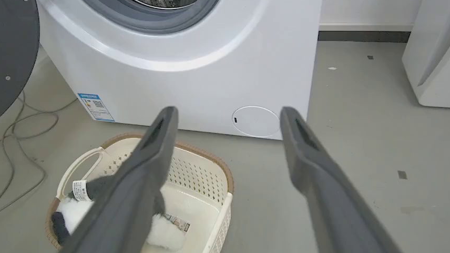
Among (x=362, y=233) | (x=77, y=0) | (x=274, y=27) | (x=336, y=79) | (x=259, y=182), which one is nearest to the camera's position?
(x=362, y=233)

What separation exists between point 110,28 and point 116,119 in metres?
0.294

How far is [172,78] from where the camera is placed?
0.566m

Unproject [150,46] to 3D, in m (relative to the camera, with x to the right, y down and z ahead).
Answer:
(-0.157, -0.169, 0.531)

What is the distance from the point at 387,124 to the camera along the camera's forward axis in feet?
2.187

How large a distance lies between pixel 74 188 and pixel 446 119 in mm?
844

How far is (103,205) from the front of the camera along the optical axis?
7.1 centimetres

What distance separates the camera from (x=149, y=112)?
0.677 meters

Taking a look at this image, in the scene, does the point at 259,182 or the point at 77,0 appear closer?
the point at 77,0

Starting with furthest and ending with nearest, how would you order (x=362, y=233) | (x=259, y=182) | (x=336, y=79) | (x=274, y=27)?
(x=336, y=79)
(x=259, y=182)
(x=274, y=27)
(x=362, y=233)

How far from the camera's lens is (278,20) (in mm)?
404

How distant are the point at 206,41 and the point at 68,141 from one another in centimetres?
56.5

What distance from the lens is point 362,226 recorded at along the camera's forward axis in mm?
67

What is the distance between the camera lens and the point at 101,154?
0.535 meters

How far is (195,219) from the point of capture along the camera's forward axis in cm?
56.8

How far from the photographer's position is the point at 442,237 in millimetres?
487

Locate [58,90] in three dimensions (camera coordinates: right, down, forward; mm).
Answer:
(-637, -139, 969)

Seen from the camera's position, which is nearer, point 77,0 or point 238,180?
point 77,0

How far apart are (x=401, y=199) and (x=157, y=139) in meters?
0.611

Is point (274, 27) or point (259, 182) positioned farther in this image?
point (259, 182)

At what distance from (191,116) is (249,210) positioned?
25.6cm

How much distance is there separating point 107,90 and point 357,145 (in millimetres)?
640

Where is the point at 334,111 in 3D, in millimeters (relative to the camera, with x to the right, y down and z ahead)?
(307, -42, 720)
